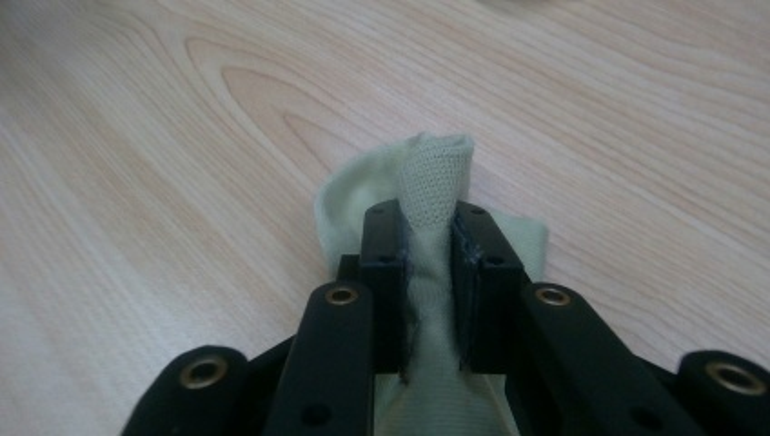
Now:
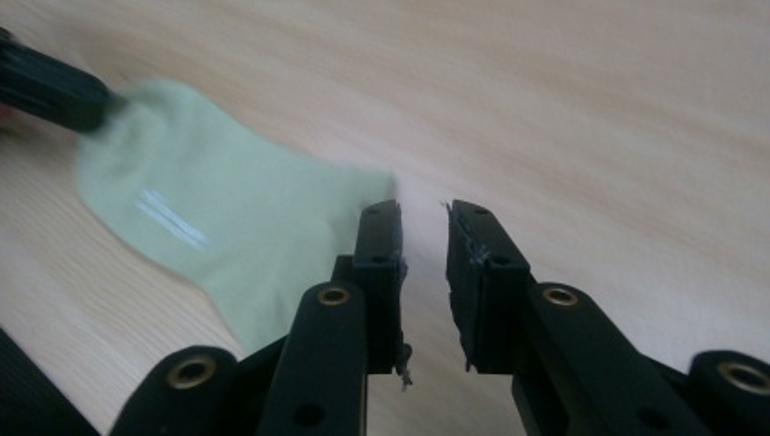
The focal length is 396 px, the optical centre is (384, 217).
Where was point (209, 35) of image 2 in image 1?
[418, 64]
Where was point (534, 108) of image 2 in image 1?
out of view
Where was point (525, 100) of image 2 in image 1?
out of view
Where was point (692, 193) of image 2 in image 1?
out of view
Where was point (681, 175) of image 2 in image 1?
out of view
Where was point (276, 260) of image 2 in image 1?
out of view
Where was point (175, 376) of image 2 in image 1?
on the gripper
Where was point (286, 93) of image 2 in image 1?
[579, 204]
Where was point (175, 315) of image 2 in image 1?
out of view
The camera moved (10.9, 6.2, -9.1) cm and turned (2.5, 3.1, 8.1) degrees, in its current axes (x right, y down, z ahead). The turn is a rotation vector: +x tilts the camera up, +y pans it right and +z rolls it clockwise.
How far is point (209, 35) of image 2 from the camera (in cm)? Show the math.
Same point in image 1: (418, 64)
Lens distortion: small
With the camera's turn undone = (418, 64) rotated by (-2.5, -3.1, -8.1) degrees = (376, 82)
Disparity in x = 376 - 209 = 167 px
Pixels from centre = 376 - 384 = -8 px
Depth = (focal length × move right - pixels from centre × move ahead) / disparity = (396 × 10.9 - (-8) × (-9.1)) / 167 = (4316.4 - 72.8) / 167 = 4243.6 / 167 = 25.4 cm
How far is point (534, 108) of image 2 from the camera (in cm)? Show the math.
Same point in image 1: out of view, so can't triangulate
Estimated depth ≈ 20.0 cm
